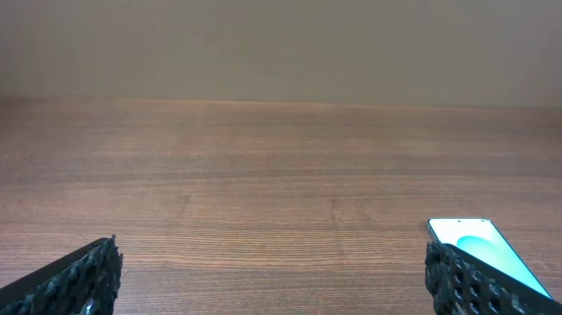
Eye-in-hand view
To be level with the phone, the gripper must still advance 0.189 m.
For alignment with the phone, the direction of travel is right.
